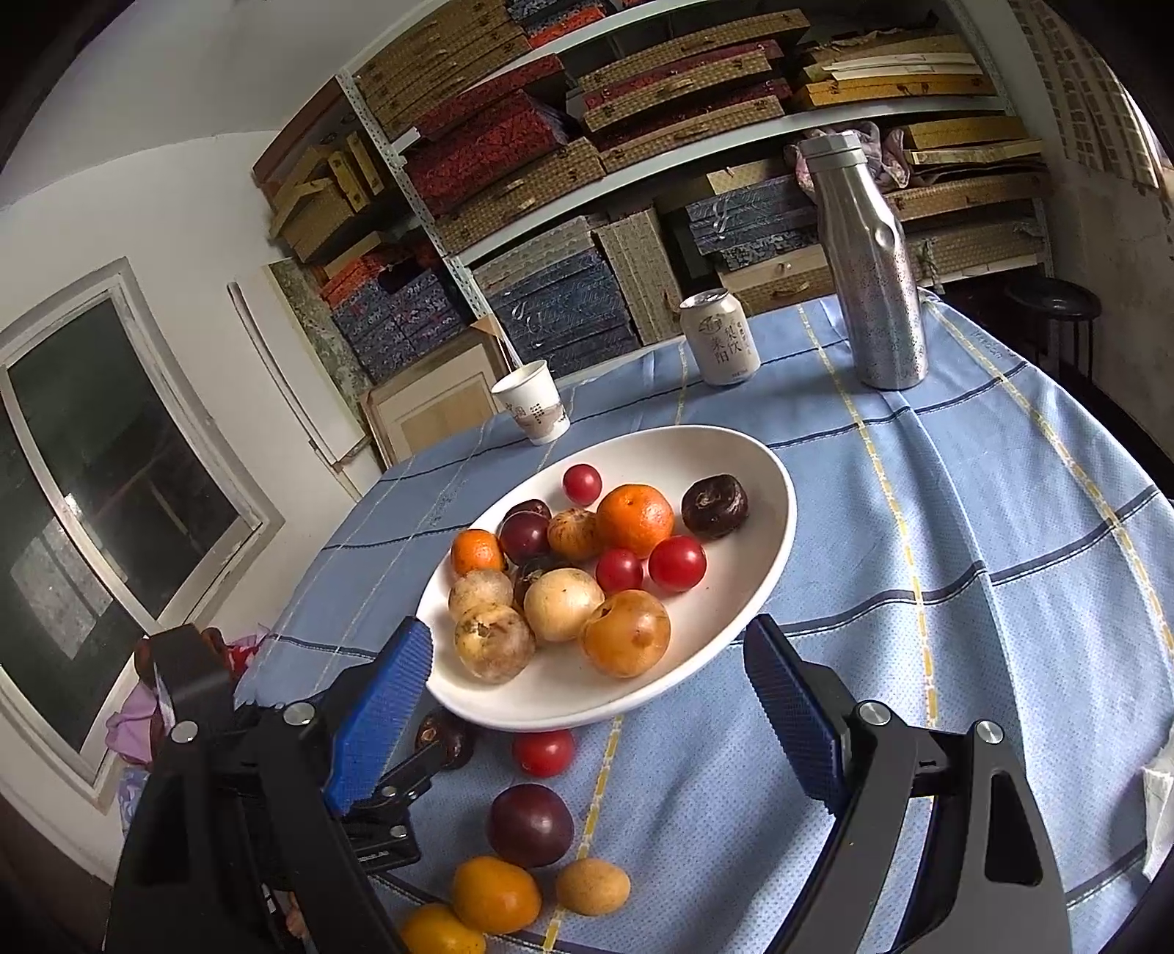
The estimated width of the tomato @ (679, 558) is 3.0 centimeters.
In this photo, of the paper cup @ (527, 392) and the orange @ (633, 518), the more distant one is the paper cup.
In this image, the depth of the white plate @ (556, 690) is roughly 22.2 centimeters.
